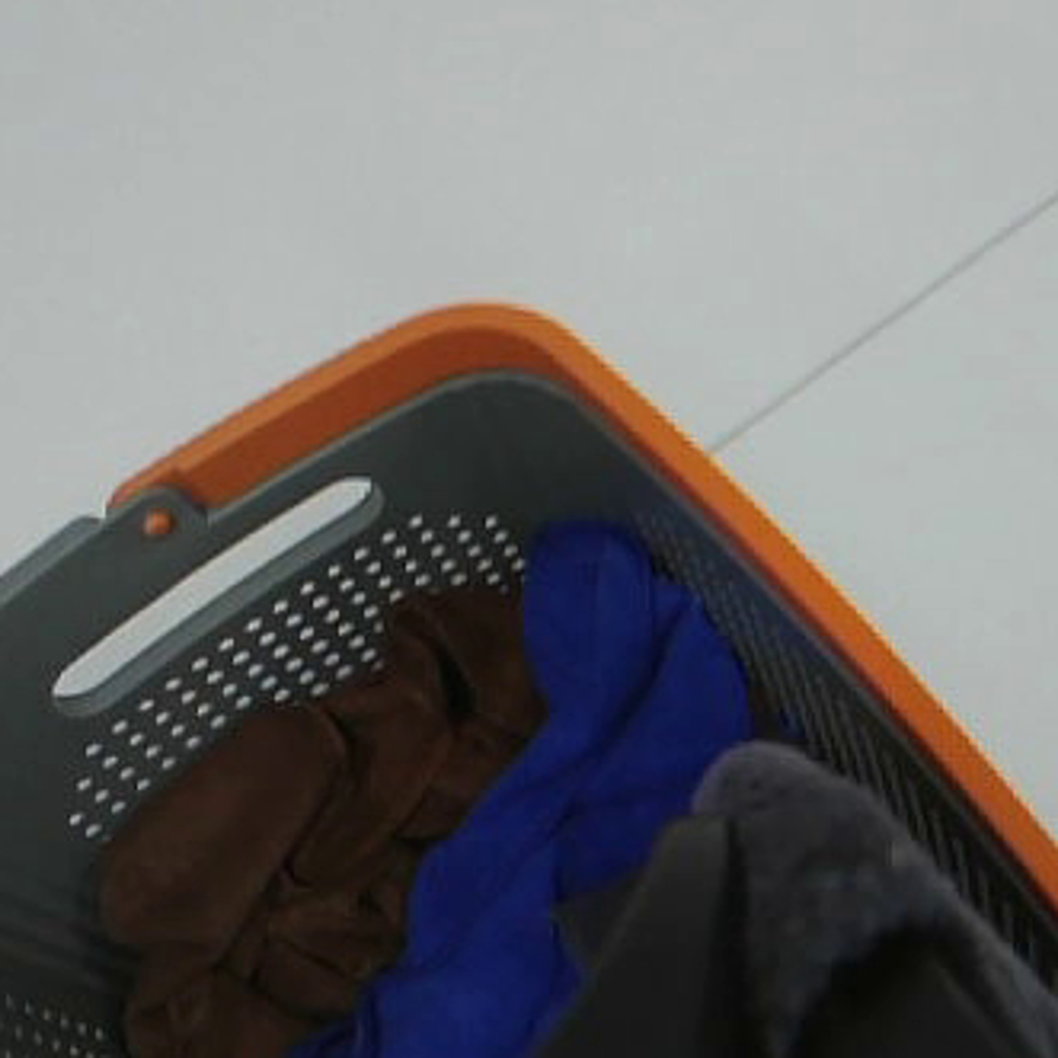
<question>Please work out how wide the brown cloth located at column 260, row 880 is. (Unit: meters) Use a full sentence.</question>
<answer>The span of the brown cloth located at column 260, row 880 from edge to edge is 0.08 m.</answer>
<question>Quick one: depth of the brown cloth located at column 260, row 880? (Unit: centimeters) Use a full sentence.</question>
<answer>The z-distance from the camera to the brown cloth located at column 260, row 880 is 52 cm.</answer>
